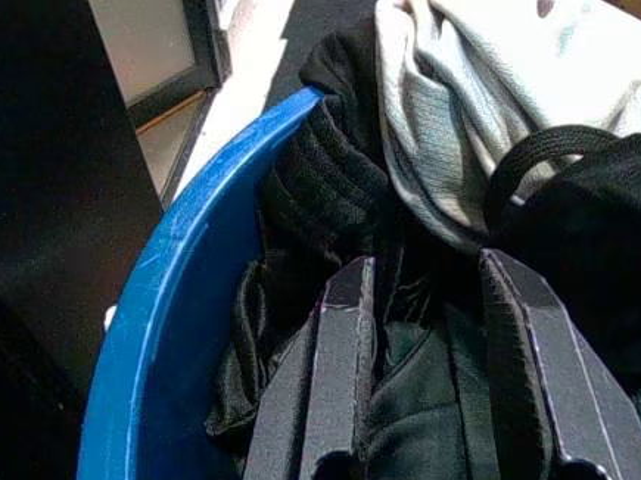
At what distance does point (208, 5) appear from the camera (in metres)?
0.93

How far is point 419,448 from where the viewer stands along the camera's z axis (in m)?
0.17

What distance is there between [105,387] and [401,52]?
130 mm

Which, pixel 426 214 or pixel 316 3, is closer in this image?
pixel 426 214

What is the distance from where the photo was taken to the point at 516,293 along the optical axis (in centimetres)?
9.3

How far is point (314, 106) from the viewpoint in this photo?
21.2 centimetres

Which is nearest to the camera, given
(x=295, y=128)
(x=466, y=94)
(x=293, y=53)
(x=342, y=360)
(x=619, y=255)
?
(x=342, y=360)

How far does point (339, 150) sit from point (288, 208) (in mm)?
27

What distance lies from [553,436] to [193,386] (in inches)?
5.20

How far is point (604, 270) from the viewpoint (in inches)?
5.76

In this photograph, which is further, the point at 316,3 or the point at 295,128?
the point at 316,3

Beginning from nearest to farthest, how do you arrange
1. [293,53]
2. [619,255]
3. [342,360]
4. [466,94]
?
[342,360], [619,255], [466,94], [293,53]

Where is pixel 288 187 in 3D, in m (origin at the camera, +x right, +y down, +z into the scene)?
(-0.011, -0.018, 0.207)

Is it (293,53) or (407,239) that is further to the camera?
(293,53)

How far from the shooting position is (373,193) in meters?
0.20

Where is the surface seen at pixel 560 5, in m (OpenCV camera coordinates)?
(0.078, -0.076, 0.186)

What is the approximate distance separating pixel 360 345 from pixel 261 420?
0.68 inches

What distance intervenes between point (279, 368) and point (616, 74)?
15.1cm

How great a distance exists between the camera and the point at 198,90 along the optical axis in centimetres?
100.8

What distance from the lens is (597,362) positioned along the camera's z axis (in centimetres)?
8.0

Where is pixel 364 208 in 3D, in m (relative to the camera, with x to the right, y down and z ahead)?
(0.015, -0.011, 0.200)

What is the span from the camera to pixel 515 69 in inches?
6.65

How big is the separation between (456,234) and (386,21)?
7.5cm
